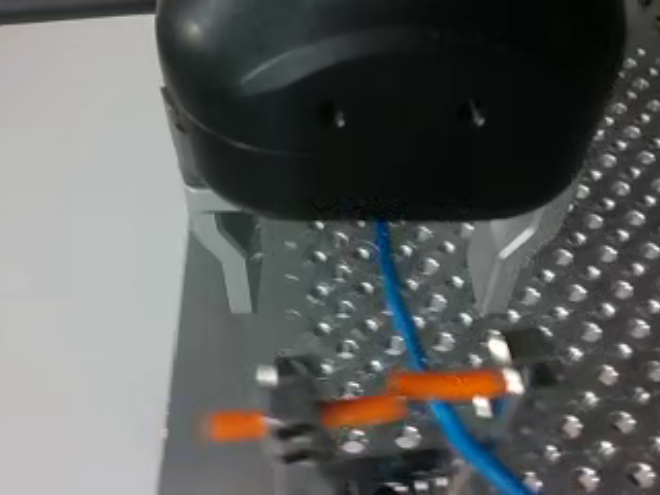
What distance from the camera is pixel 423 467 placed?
22.5 cm

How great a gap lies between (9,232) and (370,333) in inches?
7.79

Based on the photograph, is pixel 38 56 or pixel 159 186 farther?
pixel 38 56

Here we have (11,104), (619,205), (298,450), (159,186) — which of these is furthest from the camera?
(11,104)

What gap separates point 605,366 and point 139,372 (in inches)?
7.49

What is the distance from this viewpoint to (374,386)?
24.7cm

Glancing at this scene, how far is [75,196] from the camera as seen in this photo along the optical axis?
0.343 m

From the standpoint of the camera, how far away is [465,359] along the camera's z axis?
25.2 cm

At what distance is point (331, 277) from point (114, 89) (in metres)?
0.222

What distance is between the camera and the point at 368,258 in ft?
0.948

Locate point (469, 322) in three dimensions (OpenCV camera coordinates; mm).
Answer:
(59, 32, 264)

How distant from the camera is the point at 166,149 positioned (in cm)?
37.0

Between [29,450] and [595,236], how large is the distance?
0.259 metres

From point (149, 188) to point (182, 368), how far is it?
128 millimetres

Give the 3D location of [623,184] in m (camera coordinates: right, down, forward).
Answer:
(0.145, -0.031, 0.314)

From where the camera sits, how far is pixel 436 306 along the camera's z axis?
0.269 m

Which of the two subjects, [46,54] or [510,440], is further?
[46,54]

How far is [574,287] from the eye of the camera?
0.903 feet

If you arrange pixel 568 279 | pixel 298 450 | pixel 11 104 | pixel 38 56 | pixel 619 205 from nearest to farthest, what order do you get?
pixel 298 450 → pixel 568 279 → pixel 619 205 → pixel 11 104 → pixel 38 56

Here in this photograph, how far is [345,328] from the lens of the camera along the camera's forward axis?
265 mm

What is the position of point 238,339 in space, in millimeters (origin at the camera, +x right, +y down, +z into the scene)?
(-39, 39, 263)

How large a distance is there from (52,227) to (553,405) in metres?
0.255
